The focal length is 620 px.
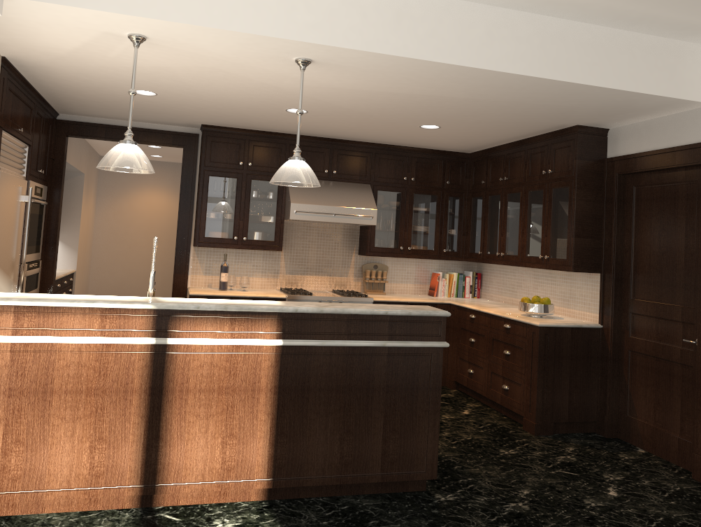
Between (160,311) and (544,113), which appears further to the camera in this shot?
(544,113)

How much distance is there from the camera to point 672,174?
15.4 ft

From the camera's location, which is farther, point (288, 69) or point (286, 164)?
point (288, 69)

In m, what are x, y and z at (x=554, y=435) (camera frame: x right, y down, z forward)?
(1.67, 1.40, 5.21)

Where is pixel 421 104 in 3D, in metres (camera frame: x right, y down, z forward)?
(0.56, -1.25, 4.77)

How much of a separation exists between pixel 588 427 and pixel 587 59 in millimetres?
3094

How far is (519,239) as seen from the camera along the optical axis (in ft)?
19.8

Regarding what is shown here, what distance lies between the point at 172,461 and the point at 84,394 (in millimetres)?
581

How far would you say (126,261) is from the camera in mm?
9728

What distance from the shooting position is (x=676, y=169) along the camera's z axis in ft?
15.2

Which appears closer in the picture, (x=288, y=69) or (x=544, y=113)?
(x=288, y=69)

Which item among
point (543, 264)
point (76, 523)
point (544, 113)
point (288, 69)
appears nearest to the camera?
point (76, 523)

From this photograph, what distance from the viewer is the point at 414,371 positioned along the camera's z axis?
12.4 feet

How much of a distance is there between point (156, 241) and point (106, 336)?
2.37ft

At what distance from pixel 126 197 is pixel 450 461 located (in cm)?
714

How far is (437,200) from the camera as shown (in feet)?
23.0

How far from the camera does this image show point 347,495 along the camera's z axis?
12.3 feet

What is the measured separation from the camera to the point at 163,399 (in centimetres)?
337

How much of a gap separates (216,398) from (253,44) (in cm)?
201

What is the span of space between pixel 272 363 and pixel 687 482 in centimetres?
296

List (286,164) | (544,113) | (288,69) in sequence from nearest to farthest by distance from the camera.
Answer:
(286,164)
(288,69)
(544,113)

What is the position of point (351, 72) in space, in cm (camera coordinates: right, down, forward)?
(1, -125, 397)

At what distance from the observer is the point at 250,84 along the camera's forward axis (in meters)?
4.45
